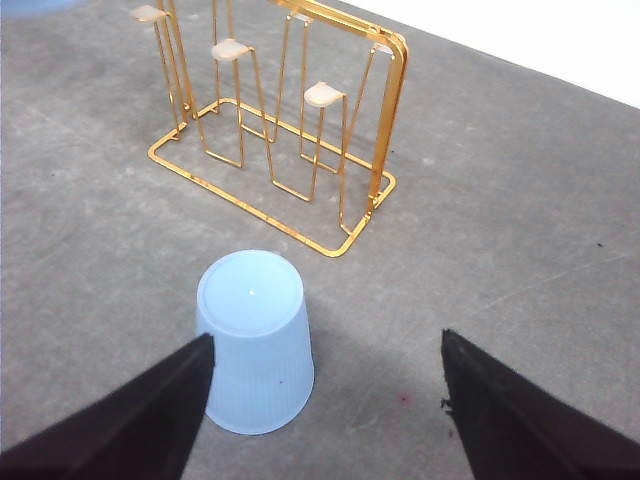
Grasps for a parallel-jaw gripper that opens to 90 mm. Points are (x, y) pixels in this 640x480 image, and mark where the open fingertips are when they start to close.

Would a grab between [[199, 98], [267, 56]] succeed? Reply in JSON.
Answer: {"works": true}

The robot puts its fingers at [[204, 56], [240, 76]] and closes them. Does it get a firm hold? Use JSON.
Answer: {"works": false, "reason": "finger_hits_object"}

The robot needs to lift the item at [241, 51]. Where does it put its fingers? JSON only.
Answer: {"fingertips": [[226, 66], [264, 86]]}

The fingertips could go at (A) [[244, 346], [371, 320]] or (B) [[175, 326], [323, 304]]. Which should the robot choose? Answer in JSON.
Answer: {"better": "B", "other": "finger_hits_object"}

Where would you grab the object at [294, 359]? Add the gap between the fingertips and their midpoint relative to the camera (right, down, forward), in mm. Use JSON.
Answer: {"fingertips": [[181, 336], [322, 324]], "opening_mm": 80, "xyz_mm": [-43, 53, 261]}

